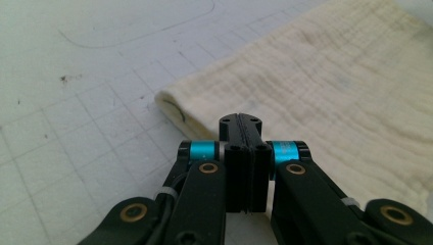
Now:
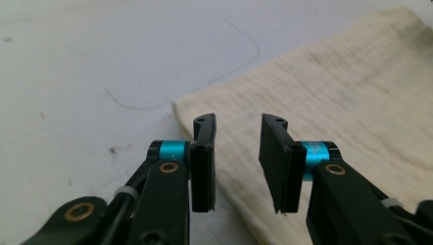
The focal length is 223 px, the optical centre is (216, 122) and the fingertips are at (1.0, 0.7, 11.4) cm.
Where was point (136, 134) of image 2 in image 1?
[87, 66]
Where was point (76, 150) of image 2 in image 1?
[26, 77]
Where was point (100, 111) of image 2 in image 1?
[53, 48]
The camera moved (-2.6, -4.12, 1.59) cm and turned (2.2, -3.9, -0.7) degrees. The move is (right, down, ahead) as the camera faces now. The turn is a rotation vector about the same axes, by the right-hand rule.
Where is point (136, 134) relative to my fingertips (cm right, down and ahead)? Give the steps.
Same point in image 1: (87, 66)
Lens distortion: small
With the camera's turn undone = (87, 66) rotated by (-2.2, 3.9, 0.7) degrees = (108, 75)
Parallax in y = 75 − 134 = -59 px
Pixels from centre = 75 − 122 = -47 px
Depth = (focal length × move down − pixels from centre × move ahead) ÷ parallax = (223 × (-4.12) − (-47) × 1.59) ÷ (-59) = (-918.76 − (-74.73)) ÷ (-59) = -844.03 ÷ (-59) = 14.3 cm
Right of the camera = (x − centre x) × depth ÷ focal length = (136 − 216) × 14.3 ÷ 223 = -5.1 cm
Down from the camera = (y − centre y) × depth ÷ focal length = (134 − 122) × 14.3 ÷ 223 = 0.8 cm
Offset = (right, down, depth) − fingertips = (-5.1, 0.8, 14.3) − (1.0, 0.7, 11.4) = (-6.1, 0.1, 2.9) cm
Would closing now pinch that exact spot? no
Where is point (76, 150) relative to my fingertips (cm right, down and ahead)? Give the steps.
Same point in image 1: (26, 77)
Lens distortion: small
With the camera's turn undone = (26, 77) rotated by (-2.2, 3.9, 0.7) degrees = (52, 86)
Parallax in y = 86 − 150 = -64 px
Pixels from centre = 86 − 122 = -36 px
Depth = (focal length × move down − pixels from centre × move ahead) ÷ parallax = (223 × (-4.12) − (-36) × 1.59) ÷ (-64) = (-918.76 − (-57.24)) ÷ (-64) = -861.52 ÷ (-64) = 13.5 cm
Right of the camera = (x − centre x) × depth ÷ focal length = (76 − 216) × 13.5 ÷ 223 = -8.5 cm
Down from the camera = (y − centre y) × depth ÷ focal length = (150 − 122) × 13.5 ÷ 223 = 1.7 cm
Offset = (right, down, depth) − fingertips = (-8.5, 1.7, 13.5) − (1.0, 0.7, 11.4) = (-9.5, 1.0, 2.1) cm
Would closing now pinch that exact spot? no
